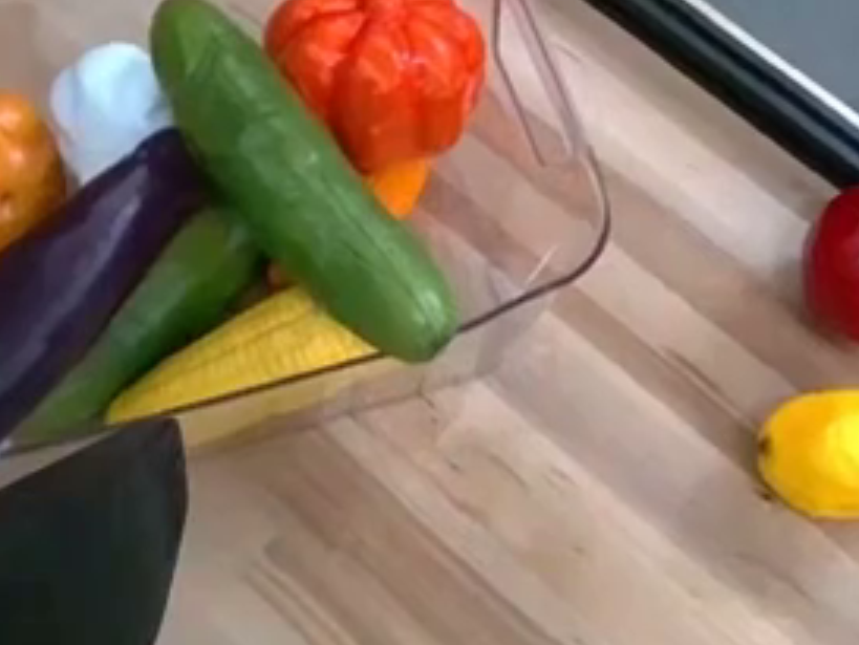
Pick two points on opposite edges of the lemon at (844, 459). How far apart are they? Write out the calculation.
True size ≈ 4.7 cm
Edge pixels: (844, 391), (844, 517)
Size in pixels = 517 - 391 = 126 px
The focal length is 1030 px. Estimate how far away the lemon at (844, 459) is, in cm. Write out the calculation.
Distance from the camera = focal length × true size / size in pixels = 1030 × 4.7 / 126 = 38.4 cm
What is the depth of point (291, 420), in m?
0.39
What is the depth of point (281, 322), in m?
0.35
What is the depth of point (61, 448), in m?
0.38
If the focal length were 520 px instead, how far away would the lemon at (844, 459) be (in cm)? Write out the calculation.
Distance from the camera = focal length × true size / size in pixels = 520 × 4.7 / 126 = 19.4 cm
